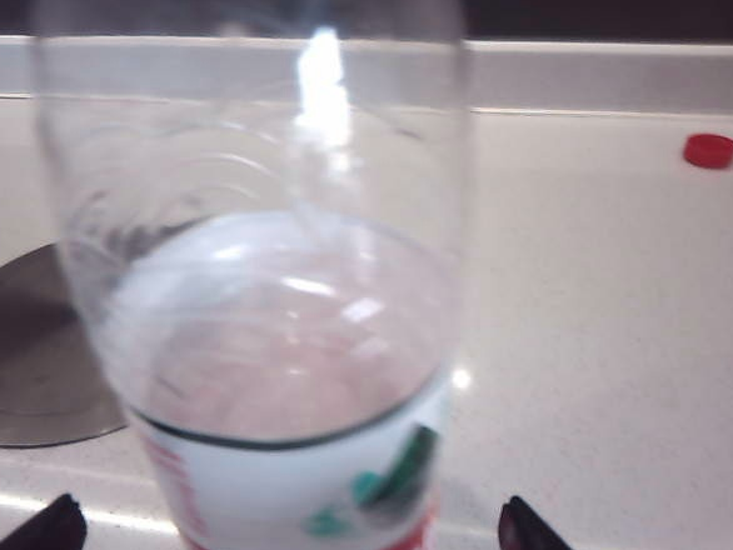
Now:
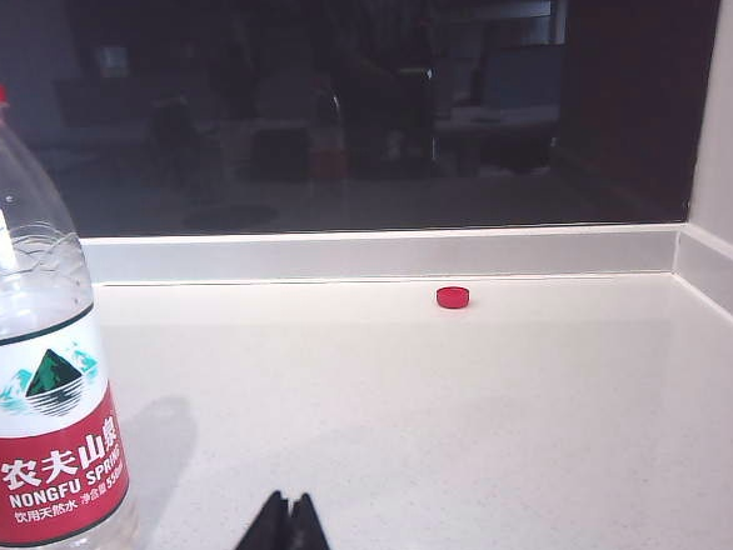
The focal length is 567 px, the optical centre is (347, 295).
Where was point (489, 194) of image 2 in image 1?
out of view
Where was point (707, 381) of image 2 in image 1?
out of view
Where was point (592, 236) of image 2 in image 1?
out of view
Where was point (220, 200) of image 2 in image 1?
out of view
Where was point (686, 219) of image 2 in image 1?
out of view
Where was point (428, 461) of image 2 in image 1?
out of view
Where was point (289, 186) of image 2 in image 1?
out of view
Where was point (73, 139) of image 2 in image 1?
out of view
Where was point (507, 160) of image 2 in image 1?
out of view
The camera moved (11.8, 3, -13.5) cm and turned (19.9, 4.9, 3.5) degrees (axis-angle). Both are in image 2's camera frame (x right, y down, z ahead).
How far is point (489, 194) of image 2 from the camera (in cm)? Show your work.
Same point in image 1: out of view, so can't triangulate
Depth ≈ 65.3 cm
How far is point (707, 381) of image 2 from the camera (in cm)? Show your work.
Same point in image 1: out of view, so can't triangulate
Depth ≈ 41.6 cm
